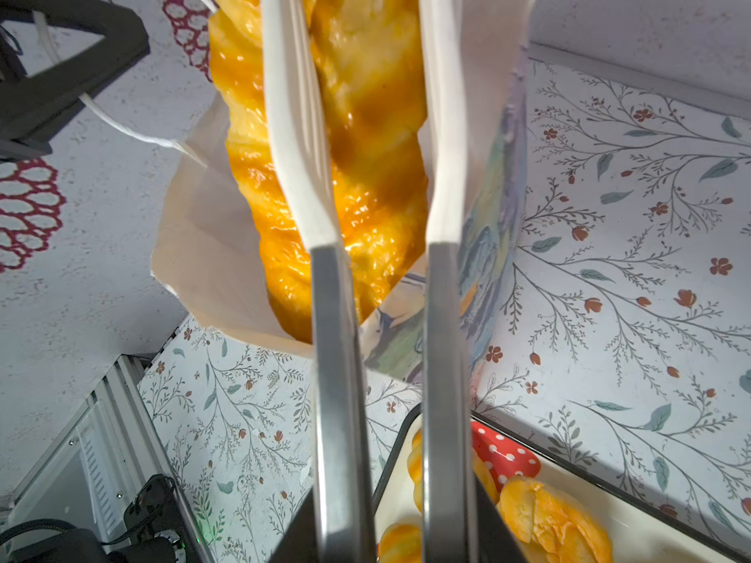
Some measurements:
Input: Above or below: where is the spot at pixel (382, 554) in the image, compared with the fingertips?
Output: below
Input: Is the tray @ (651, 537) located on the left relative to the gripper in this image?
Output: nope
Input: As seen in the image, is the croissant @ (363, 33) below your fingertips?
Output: nope
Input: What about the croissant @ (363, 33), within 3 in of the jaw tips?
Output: nope
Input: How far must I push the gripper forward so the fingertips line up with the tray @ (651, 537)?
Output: 8.5 cm
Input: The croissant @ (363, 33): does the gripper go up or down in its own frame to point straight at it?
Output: up
